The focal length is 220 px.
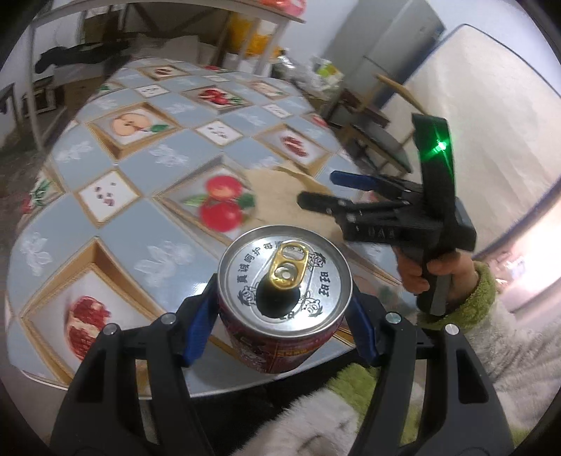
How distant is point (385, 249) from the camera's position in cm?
32.1

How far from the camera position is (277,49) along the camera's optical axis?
1420 millimetres

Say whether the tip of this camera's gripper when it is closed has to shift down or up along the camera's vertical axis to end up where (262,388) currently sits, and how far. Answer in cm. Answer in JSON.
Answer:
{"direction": "down", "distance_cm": 11.2}

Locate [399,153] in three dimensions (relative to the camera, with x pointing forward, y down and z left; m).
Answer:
(1.002, -0.381, -0.645)

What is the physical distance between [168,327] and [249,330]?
0.101ft

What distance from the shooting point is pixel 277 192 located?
0.839 feet

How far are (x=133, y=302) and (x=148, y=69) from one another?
573mm

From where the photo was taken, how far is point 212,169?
10.61 inches

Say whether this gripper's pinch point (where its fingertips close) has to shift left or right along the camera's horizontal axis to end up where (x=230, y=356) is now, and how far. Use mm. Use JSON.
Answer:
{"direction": "left", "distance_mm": 43}

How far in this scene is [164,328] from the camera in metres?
0.064

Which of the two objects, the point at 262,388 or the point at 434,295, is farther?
the point at 434,295

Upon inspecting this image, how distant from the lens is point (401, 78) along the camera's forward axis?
138.4 cm

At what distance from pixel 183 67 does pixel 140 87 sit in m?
0.221

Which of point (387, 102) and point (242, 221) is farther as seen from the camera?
point (387, 102)

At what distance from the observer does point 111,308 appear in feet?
0.419

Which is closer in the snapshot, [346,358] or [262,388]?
[262,388]

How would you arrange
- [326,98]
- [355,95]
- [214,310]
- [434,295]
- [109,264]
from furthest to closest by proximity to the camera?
[326,98]
[355,95]
[434,295]
[109,264]
[214,310]

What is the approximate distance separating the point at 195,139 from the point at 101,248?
209mm

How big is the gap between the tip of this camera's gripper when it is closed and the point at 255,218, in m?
0.104

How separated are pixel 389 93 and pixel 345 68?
0.460 meters

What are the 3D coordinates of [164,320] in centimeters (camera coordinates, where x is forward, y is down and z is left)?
(6.8, 3.8, 4.6)

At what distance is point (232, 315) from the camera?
0.240 ft

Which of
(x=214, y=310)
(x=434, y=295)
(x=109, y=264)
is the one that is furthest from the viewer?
(x=434, y=295)

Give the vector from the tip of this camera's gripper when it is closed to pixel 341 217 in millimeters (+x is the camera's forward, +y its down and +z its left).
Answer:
(30, -39, -46)

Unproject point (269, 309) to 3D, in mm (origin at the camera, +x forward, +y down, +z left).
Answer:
(75, 32, 5)

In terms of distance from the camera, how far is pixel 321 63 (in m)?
1.627

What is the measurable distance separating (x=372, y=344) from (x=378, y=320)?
0.012 metres
